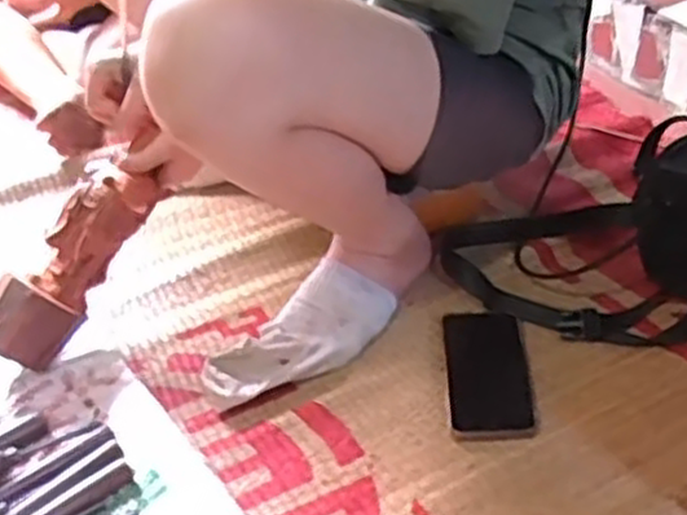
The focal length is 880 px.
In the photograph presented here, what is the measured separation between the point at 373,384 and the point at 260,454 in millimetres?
123

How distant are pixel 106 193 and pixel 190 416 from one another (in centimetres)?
22.2

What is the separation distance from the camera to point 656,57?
3.780ft

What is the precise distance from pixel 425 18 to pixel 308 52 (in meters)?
0.209

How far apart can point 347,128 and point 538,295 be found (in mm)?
337

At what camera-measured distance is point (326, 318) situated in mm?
854

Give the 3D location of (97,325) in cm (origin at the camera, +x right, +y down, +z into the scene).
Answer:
(-25.1, 6.9, 92.0)

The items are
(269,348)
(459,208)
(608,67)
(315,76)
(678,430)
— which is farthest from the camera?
(608,67)

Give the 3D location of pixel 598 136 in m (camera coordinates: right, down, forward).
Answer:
(0.322, -0.152, 1.091)

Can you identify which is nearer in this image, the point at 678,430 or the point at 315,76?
the point at 315,76

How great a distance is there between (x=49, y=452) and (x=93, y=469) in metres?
0.045

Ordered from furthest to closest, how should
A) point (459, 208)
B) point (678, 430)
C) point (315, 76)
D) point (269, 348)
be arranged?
1. point (459, 208)
2. point (269, 348)
3. point (678, 430)
4. point (315, 76)

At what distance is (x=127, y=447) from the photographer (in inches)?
30.62

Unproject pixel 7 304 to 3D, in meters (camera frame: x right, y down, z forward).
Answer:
(-0.299, 0.042, 0.806)

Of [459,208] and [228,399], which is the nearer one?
[228,399]

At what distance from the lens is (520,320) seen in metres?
0.862

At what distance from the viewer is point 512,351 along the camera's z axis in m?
0.828

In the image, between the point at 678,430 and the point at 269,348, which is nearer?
the point at 678,430

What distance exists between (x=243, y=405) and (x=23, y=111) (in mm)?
697

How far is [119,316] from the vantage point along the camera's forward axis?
0.928 m

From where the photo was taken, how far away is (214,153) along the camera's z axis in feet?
2.098

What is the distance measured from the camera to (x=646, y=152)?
1.057 meters

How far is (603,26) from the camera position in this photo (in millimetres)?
1269
